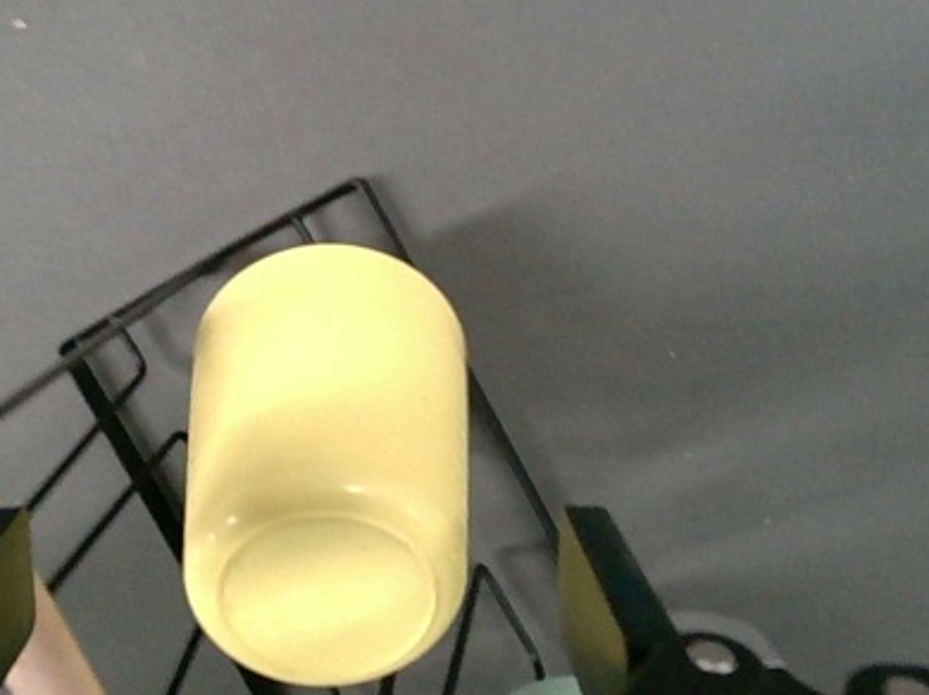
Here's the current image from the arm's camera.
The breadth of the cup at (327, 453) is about 6 cm.
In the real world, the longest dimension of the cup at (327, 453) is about 10 cm.
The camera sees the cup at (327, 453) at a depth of 18 cm.
